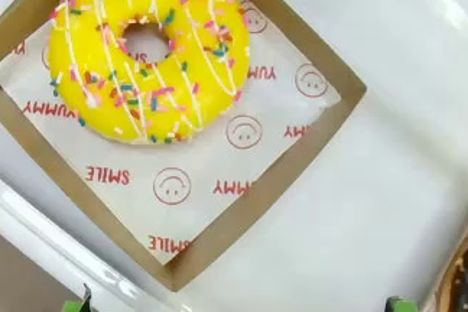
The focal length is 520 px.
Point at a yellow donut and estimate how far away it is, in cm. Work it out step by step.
Pixel: (135, 101)
Edge pixels: (51, 39), (248, 59)
Size in the image = sqrt((248 - 51)**2 + (59 - 39)**2) = 198 px
Physical size ~ 8.9 cm
Distance = focal length * physical size / size in the image = 520 * 8.9 / 198 = 23.4 cm
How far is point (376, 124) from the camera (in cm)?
26.5
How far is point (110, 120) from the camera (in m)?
0.22
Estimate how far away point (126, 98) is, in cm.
21.5
